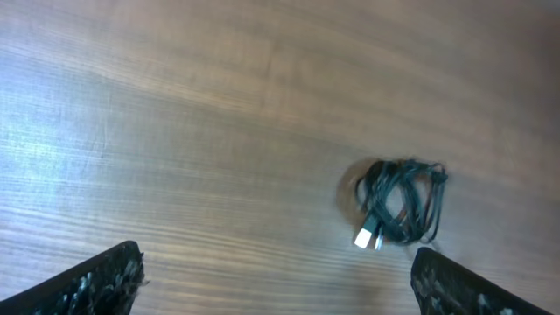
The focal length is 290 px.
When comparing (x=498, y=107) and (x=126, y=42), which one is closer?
(x=126, y=42)

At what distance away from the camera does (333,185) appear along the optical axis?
31.9 cm

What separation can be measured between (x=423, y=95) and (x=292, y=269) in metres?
0.30

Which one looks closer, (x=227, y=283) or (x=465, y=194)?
(x=227, y=283)

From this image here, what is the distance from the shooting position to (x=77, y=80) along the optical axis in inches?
9.90

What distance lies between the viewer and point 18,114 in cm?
23.2

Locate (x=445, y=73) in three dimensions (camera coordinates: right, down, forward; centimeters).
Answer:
(24.8, -12.7, 42.3)

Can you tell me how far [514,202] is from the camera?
419 mm

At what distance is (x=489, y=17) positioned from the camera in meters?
0.49

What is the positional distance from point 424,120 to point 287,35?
218mm

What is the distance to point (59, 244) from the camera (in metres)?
0.22

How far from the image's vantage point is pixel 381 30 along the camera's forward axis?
0.40 metres

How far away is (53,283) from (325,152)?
282 millimetres

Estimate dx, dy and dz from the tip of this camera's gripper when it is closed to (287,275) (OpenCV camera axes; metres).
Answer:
(0.008, 0.082, 0.187)

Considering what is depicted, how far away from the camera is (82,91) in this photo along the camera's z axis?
25.1cm

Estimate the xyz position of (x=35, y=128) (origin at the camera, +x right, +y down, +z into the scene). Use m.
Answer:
(-0.204, -0.025, 0.234)

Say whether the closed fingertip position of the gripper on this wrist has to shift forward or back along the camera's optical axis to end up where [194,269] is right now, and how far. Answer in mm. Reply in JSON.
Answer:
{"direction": "forward", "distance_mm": 159}

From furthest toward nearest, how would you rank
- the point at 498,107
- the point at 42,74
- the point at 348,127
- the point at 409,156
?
the point at 498,107 → the point at 409,156 → the point at 348,127 → the point at 42,74

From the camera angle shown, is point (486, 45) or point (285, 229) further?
point (486, 45)

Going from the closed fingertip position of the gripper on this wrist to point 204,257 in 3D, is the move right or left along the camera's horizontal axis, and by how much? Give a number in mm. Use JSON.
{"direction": "left", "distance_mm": 69}

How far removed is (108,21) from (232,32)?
120 millimetres

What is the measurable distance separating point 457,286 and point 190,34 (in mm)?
310

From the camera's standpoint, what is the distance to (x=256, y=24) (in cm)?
32.7

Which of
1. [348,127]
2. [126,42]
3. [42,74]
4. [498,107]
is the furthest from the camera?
[498,107]

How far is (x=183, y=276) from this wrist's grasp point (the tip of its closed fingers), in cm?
19.0

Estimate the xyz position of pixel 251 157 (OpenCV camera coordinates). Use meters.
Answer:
(-0.030, -0.001, 0.293)

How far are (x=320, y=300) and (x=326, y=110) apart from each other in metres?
0.21
